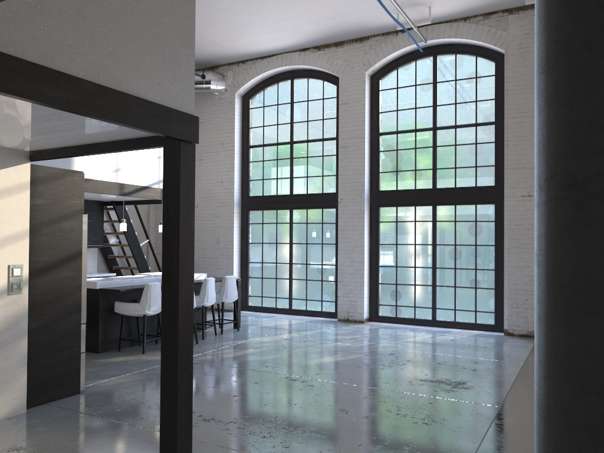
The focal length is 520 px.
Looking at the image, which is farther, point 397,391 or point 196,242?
point 196,242

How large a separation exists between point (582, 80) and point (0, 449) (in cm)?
421

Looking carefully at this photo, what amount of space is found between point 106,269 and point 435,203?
6.92 m

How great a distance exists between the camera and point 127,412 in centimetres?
458

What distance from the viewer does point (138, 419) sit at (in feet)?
14.4

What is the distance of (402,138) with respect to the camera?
9.86 metres

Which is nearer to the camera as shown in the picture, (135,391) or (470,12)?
(135,391)

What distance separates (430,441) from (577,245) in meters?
2.96

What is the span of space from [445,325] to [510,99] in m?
4.02

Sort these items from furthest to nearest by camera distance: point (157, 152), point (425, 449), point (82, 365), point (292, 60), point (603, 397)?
1. point (292, 60)
2. point (157, 152)
3. point (82, 365)
4. point (425, 449)
5. point (603, 397)

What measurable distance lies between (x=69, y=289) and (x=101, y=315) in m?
2.10

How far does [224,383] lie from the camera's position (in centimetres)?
557

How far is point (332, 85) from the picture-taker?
34.7 ft

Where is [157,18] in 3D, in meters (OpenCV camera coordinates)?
(-0.94, -1.41, 3.41)

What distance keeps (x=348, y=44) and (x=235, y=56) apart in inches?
98.1

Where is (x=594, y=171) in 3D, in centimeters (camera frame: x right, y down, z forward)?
(79, -17, 142)

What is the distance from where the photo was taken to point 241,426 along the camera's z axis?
425 centimetres

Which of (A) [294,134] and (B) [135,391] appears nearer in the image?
(B) [135,391]

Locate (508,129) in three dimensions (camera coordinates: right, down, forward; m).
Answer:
(3.42, -1.74, 8.66)

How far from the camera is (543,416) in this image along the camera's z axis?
1572 millimetres

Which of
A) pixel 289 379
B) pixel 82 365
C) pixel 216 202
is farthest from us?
pixel 216 202

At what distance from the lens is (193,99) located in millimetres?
3721

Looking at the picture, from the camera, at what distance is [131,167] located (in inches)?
324
